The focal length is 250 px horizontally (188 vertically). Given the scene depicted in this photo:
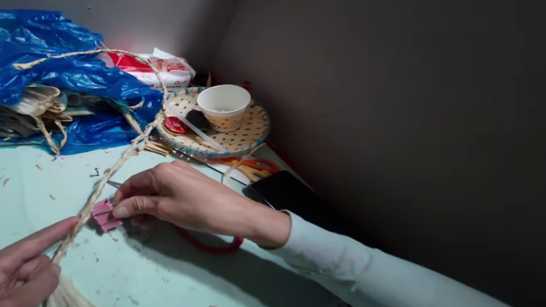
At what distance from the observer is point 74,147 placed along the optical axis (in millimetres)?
261

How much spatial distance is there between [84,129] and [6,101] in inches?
4.14

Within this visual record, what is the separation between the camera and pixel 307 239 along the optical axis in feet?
0.70

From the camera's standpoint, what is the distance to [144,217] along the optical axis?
239mm

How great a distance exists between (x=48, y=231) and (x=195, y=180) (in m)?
0.13

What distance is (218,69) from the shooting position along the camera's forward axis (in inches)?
21.34

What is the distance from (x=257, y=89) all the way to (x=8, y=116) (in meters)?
0.40

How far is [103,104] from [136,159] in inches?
5.26

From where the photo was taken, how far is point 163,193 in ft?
0.71

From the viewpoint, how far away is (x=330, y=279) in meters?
0.23

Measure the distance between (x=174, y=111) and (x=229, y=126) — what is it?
97mm

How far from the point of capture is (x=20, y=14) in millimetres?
200

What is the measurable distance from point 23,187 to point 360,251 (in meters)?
0.30

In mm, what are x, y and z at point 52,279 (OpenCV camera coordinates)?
(-144, 121, 153)

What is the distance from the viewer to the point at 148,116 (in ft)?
1.08

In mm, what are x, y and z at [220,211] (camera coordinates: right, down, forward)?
(-38, 58, 204)

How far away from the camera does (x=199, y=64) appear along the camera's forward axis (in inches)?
19.67

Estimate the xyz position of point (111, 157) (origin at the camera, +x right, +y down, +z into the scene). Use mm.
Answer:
(-197, 17, 290)
